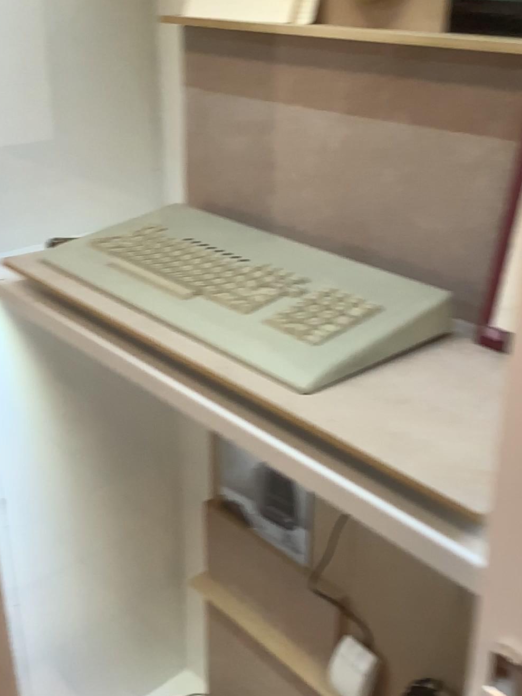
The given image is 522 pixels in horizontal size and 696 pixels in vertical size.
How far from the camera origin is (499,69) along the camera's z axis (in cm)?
84

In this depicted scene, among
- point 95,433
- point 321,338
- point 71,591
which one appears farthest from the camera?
point 71,591

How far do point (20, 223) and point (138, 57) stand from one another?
317 millimetres

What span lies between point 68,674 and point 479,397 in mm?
1076

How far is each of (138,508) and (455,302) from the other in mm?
737

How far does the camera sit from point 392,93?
0.90 m

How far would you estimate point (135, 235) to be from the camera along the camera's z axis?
1.04m

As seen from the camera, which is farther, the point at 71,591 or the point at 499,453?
the point at 71,591

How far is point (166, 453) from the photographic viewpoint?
88 cm

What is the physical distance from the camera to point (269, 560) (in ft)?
3.63

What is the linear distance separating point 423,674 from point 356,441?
624 millimetres

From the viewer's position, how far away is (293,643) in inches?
34.5

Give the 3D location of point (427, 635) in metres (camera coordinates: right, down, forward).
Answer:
(0.23, 0.39, 1.17)

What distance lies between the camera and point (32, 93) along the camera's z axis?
3.83 feet

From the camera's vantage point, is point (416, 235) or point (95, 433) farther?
point (95, 433)

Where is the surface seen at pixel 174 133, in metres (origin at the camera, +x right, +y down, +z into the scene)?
(-0.13, -0.33, 1.27)

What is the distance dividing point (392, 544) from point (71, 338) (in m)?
0.42

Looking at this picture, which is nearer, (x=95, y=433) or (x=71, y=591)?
(x=95, y=433)

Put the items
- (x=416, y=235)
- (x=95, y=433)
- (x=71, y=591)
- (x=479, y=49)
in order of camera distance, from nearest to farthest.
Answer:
(x=479, y=49), (x=416, y=235), (x=95, y=433), (x=71, y=591)

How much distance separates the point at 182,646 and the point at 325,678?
0.83 m

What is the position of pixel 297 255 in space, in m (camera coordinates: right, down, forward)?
(0.04, -0.11, 0.98)

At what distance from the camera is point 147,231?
1049mm

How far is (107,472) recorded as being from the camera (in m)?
1.31
